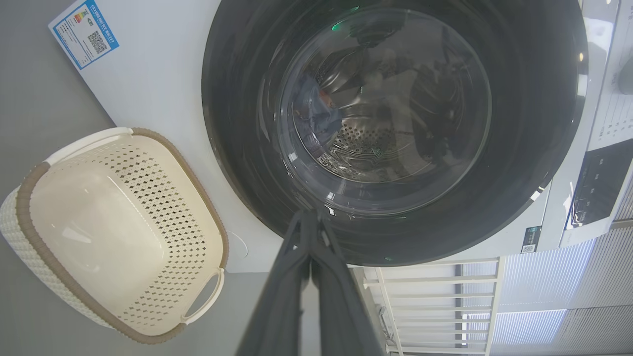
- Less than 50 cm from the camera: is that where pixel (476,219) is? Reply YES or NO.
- YES.
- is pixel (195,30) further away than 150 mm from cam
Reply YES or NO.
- YES.
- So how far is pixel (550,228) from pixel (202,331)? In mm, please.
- Somewhere around 683 mm.
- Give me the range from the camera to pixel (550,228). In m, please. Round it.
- Looks like 0.37 m.
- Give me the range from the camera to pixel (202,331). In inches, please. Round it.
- It's about 20 in away.
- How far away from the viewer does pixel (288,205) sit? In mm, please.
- 388 mm from the camera.
